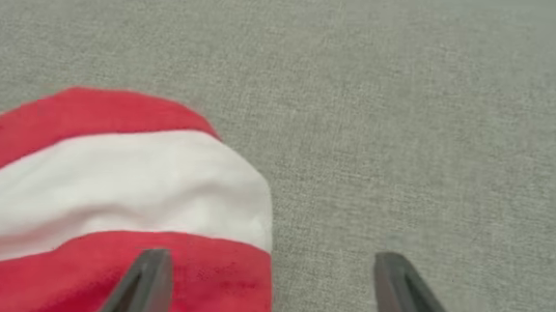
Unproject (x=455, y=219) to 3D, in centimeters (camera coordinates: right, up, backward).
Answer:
(7.0, -2.5, -20.4)

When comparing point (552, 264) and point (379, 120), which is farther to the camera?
point (379, 120)

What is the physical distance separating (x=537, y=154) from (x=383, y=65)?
8.4cm

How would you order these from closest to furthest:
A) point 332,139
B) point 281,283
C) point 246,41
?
point 281,283, point 332,139, point 246,41

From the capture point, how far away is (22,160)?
0.127m

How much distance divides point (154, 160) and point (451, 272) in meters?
0.120

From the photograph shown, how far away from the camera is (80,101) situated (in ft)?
0.446

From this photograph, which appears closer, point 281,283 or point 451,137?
point 281,283

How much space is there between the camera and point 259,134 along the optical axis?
226 millimetres

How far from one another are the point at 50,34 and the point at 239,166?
17.7cm

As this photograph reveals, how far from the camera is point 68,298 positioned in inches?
4.32

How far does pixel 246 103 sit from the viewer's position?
24.0 cm

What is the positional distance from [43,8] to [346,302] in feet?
0.755

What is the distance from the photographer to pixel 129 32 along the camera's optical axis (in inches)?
10.73

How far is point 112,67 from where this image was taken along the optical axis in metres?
0.251

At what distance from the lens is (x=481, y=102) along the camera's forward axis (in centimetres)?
25.3

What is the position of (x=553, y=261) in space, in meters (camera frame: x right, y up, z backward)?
(0.104, -0.040, -0.195)

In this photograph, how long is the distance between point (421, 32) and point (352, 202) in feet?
0.437

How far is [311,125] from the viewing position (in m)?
0.233

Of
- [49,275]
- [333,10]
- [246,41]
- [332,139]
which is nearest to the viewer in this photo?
[49,275]

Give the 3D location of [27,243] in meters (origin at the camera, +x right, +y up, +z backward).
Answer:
(-0.061, -0.021, -0.119)

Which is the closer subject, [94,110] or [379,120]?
[94,110]

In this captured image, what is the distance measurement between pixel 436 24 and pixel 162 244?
0.236m
